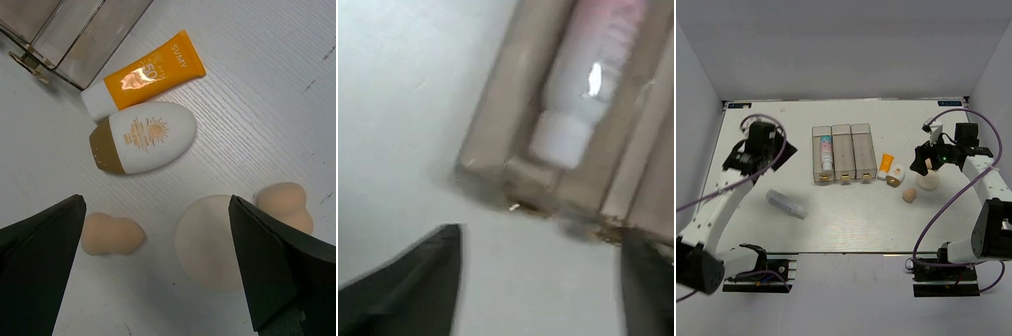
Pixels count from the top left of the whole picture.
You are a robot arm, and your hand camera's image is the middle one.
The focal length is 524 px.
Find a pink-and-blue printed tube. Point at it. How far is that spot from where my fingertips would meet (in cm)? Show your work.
Where the fingertips would meet: pixel (538, 238), depth: about 14.9 cm
Pink-and-blue printed tube: pixel (595, 55), depth: about 32.4 cm
Ahead = object depth - fingertip depth = 32.4 - 14.9 = 17.5 cm
Right of the fingertips: about 2.8 cm
Down from the fingertips: about -9.4 cm
Distance = sqrt(ahead^2 + right^2 + down^2) = sqrt(17.5^2 + 2.8^2 + (-9.4)^2) = 20.1 cm
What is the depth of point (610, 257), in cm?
43.3
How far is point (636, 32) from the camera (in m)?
0.343
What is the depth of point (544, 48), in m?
0.358
